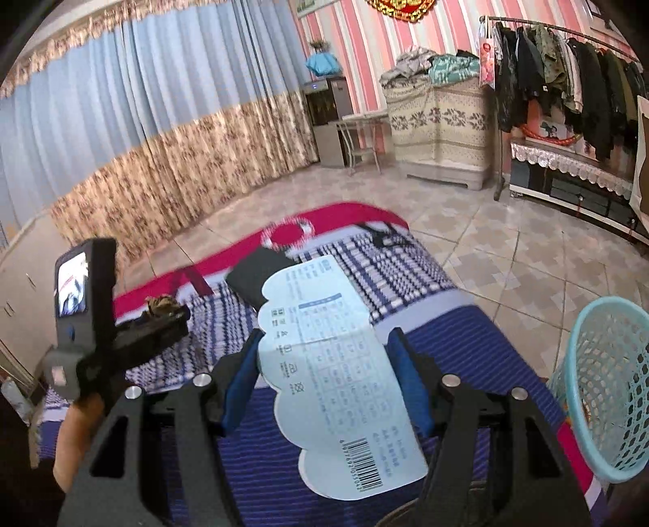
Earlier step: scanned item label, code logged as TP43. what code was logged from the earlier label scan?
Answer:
TP43
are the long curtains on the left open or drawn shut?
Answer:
drawn shut
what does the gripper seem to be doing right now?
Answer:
handling a scalloped printed card
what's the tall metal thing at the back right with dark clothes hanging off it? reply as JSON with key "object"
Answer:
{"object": "clothes rack"}
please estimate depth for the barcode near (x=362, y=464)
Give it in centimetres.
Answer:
8
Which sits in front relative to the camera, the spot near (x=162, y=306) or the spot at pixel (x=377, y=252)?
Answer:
spot near (x=162, y=306)
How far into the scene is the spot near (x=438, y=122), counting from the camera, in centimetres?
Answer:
143
